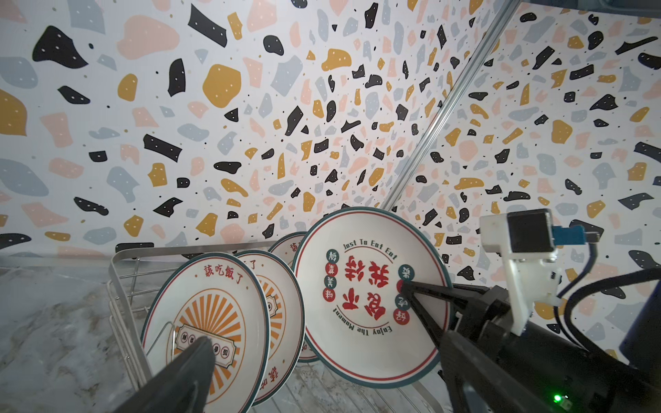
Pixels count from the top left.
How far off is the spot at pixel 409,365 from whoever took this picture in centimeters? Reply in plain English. Estimated at 25.3 centimeters.
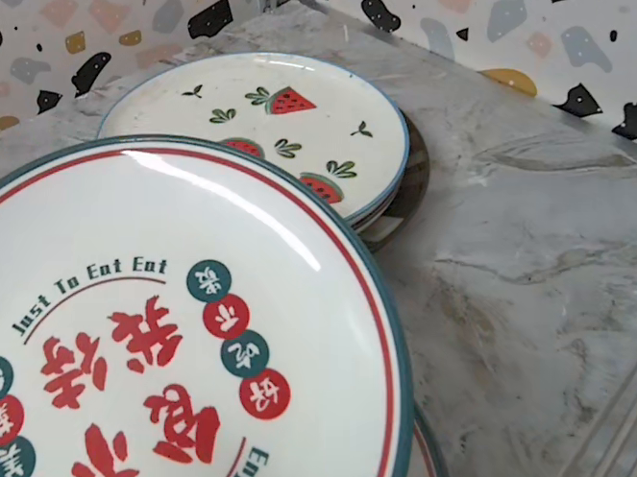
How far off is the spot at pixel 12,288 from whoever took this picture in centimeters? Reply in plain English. Estimated at 24.7 centimeters.
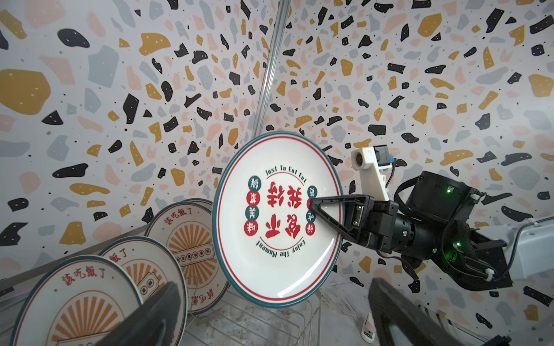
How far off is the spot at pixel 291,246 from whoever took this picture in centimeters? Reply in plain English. Estimated at 26.0 centimeters.
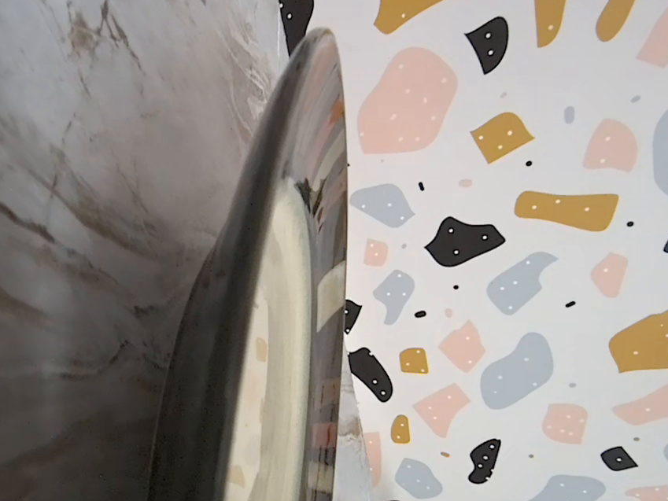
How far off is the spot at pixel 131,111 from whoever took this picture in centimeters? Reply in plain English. Estimated at 16.3 centimeters.
